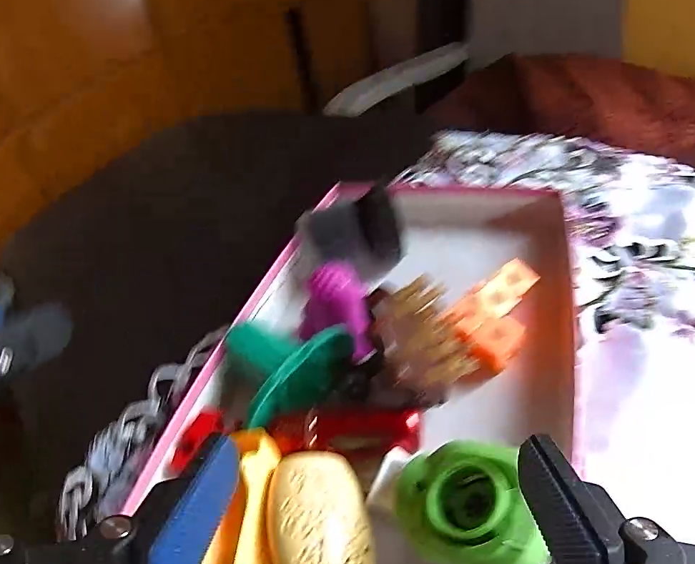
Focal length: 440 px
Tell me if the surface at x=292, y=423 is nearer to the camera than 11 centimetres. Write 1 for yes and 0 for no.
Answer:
0
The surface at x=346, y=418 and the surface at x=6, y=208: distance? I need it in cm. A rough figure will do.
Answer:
88 centimetres
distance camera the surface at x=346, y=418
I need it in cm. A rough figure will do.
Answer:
19 centimetres
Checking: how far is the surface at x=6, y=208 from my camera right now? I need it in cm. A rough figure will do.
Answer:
69 centimetres
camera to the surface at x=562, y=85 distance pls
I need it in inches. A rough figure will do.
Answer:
24 inches
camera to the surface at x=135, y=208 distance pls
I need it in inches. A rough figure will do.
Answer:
21 inches
